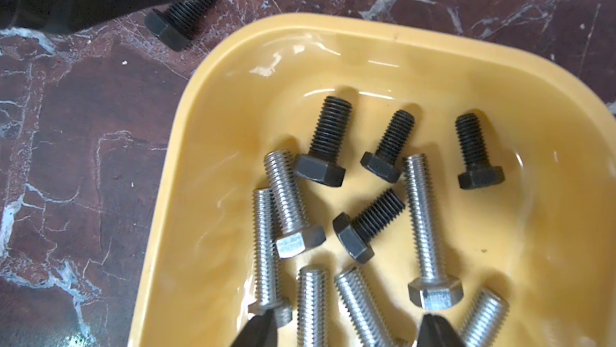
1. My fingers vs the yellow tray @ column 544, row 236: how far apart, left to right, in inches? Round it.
right: 3
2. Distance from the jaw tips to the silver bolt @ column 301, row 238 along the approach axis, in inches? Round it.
3
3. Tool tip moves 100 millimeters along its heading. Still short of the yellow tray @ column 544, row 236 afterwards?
No
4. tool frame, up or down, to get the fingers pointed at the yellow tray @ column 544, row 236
down
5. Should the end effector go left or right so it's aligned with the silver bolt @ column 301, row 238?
left
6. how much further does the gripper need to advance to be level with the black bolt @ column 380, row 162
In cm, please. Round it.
8
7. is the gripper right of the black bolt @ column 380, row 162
No
